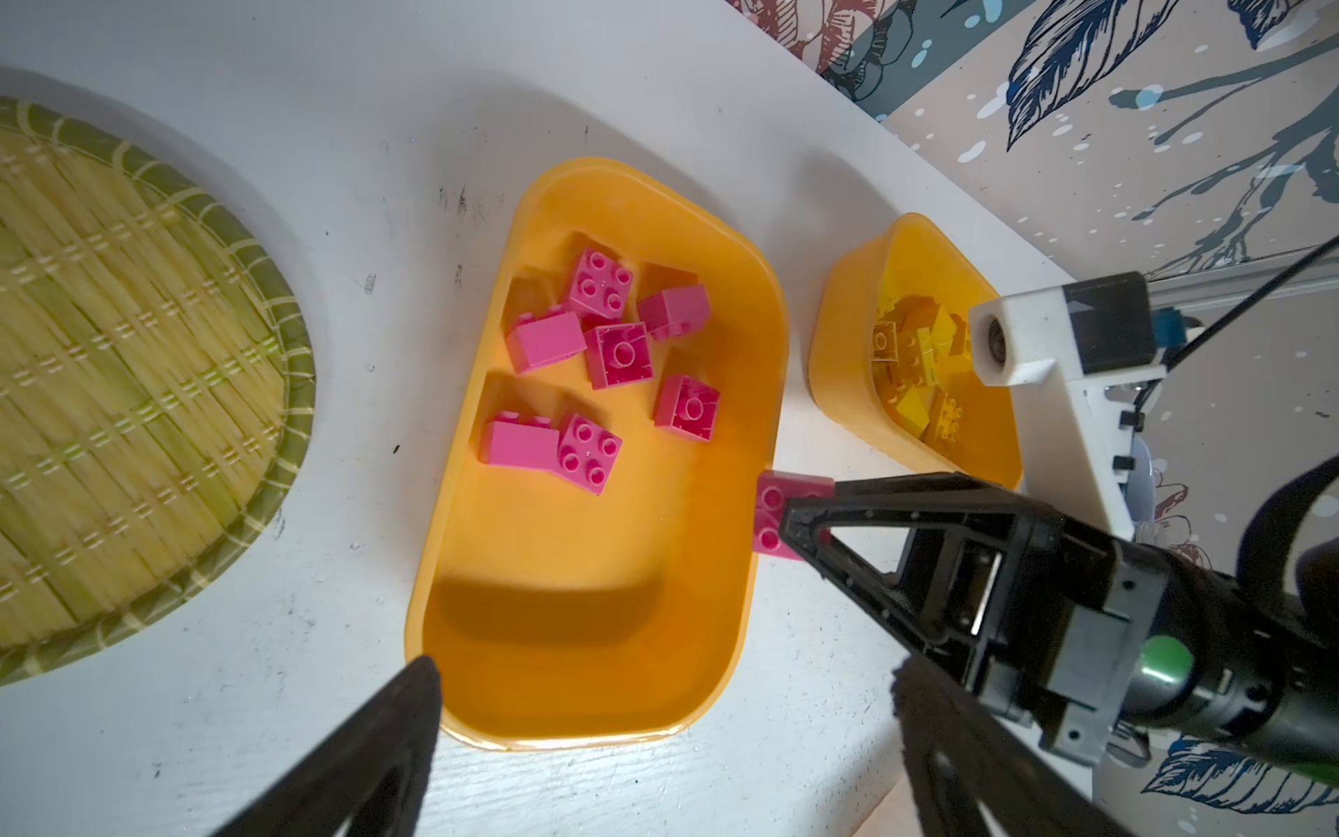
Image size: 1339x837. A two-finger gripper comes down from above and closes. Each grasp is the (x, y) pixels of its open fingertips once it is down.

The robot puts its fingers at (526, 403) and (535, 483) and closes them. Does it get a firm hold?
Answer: Yes

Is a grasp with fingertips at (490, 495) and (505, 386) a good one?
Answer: No

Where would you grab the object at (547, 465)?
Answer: [[513, 484], [516, 400]]

